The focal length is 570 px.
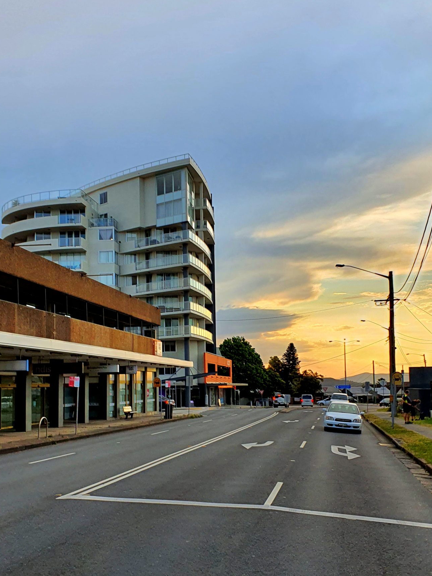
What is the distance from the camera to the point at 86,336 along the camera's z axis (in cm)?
3123

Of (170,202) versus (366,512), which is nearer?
(366,512)

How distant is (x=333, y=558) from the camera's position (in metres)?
6.15

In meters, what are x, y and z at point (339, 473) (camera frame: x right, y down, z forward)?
(2.80, 4.23, 12.86)

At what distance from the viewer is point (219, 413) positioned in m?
49.2

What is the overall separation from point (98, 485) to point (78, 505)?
1.94 m

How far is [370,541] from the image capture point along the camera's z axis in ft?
22.8

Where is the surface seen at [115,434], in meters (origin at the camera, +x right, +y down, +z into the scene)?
(-4.62, 6.69, 25.40)

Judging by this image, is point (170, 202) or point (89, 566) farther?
point (170, 202)

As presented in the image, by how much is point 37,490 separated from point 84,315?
23407mm

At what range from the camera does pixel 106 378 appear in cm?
3598

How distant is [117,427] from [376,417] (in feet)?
64.0

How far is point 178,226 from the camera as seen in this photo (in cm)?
6951

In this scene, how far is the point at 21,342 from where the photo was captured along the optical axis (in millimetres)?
20639

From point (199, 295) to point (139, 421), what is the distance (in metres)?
37.9

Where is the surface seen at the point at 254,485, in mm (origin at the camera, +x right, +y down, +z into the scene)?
(727, 3782, 10673)

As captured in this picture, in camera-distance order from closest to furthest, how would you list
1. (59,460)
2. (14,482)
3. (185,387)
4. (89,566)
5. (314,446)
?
(89,566)
(14,482)
(59,460)
(314,446)
(185,387)

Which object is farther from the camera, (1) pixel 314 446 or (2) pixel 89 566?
(1) pixel 314 446

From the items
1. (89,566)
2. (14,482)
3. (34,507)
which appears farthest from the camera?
(14,482)

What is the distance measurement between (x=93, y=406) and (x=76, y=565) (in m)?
31.3

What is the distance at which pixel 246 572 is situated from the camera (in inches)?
219

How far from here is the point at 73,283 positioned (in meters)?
30.4

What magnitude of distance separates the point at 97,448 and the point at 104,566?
504 inches
